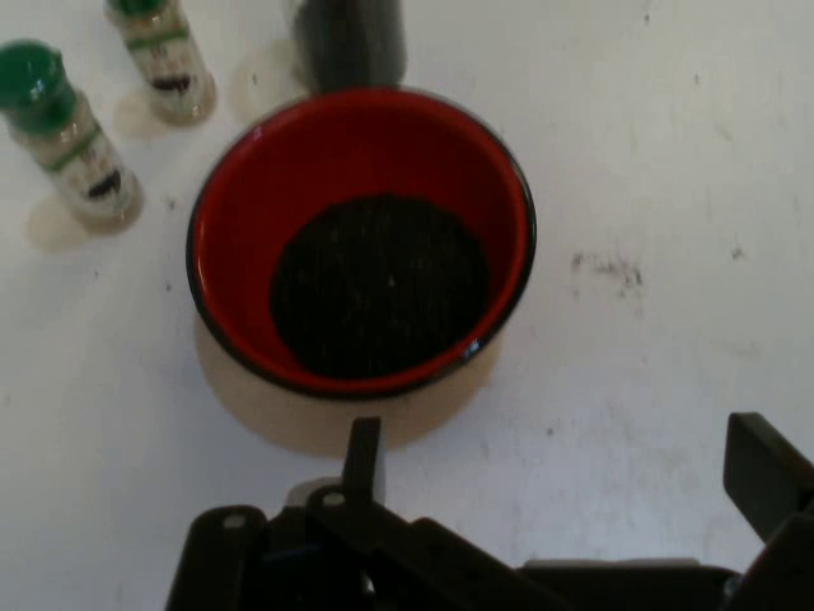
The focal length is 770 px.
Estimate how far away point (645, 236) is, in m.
0.393
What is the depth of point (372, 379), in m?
0.315
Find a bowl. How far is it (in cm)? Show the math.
Pixel: (241, 231)
Edges: (187, 243), (536, 243)
Apparent size = 536 − 187 = 349 px
Physical size ≈ 15.4 cm
Depth = focal length × physical size / apparent size = 770 × 15.4 / 349 = 34.0 cm
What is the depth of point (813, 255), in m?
0.379
